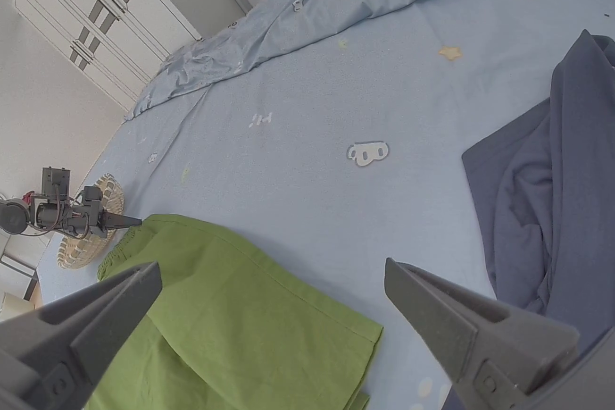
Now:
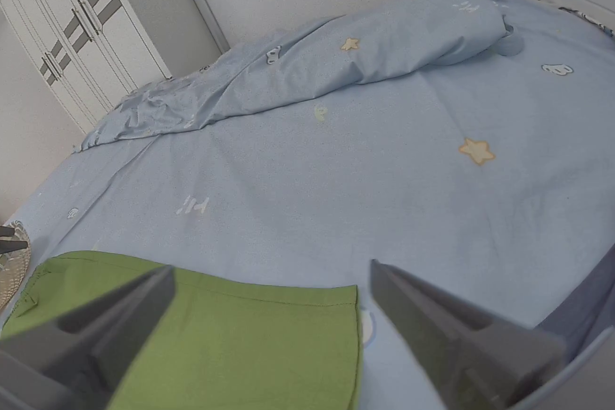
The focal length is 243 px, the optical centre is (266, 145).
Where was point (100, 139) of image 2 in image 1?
[152, 102]
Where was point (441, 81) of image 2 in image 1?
[431, 9]
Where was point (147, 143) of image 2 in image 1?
[202, 92]
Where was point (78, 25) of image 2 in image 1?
[102, 8]
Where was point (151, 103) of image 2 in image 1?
[196, 61]
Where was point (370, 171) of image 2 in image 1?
[380, 74]
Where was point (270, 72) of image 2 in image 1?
[298, 18]
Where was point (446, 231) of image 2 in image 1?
[427, 98]
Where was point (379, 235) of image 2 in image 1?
[387, 106]
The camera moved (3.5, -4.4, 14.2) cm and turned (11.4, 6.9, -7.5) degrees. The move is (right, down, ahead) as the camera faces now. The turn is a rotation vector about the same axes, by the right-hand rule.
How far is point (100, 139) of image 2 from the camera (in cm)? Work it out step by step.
In image 1: (152, 102)
Lens distortion: too large to triangulate
Depth ≈ 86.0 cm
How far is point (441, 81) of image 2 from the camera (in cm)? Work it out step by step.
In image 1: (431, 9)
Lens distortion: too large to triangulate
Depth ≈ 29.5 cm
